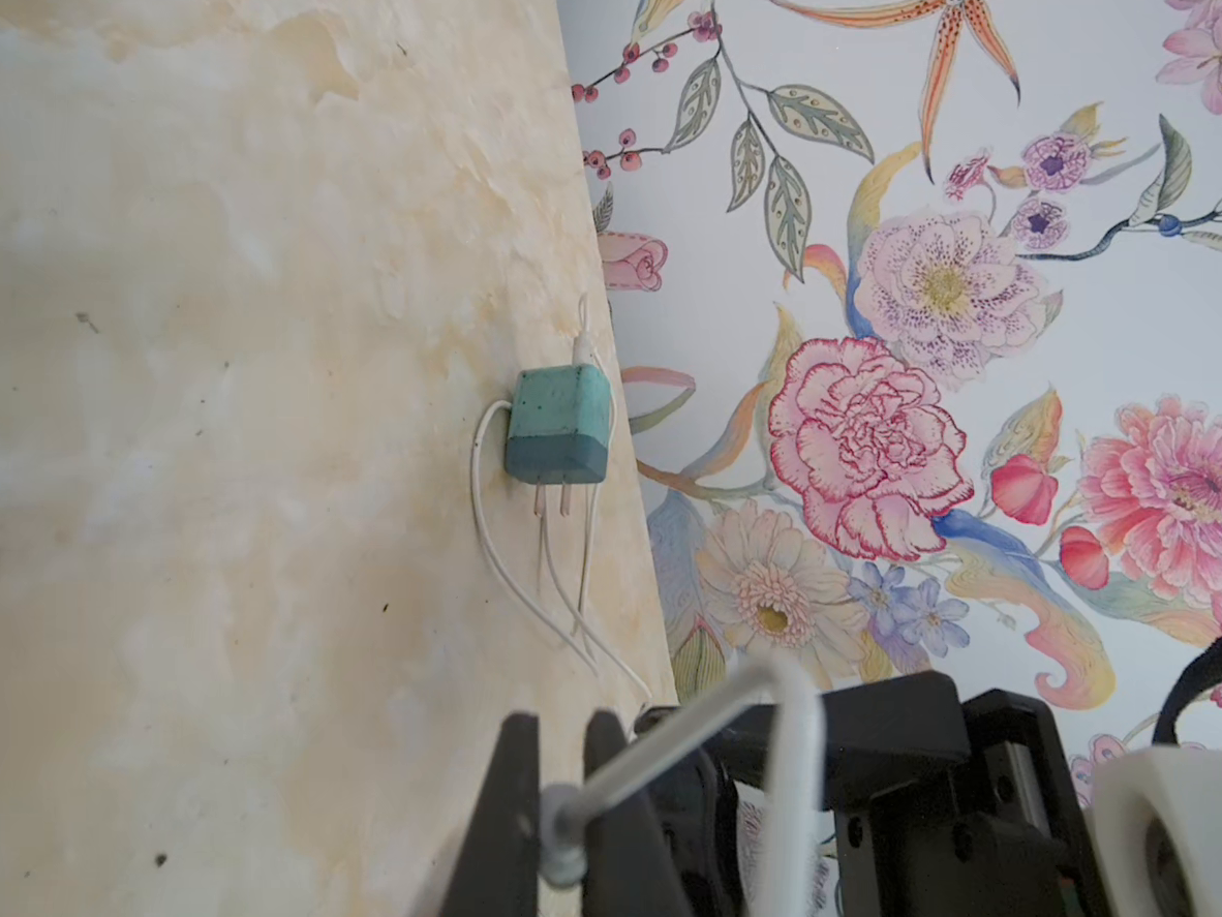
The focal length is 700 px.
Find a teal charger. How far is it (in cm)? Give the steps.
Position in the image: (563, 403)
Endpoints: (510, 424), (611, 424)
Size in the image = 611 - 510 = 101 px
True size ~ 4.5 cm
Depth = focal length * true size / size in the image = 700 * 4.5 / 101 = 31.2 cm
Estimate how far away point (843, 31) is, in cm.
52.1
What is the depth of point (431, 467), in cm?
25.8
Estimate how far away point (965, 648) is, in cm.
49.0
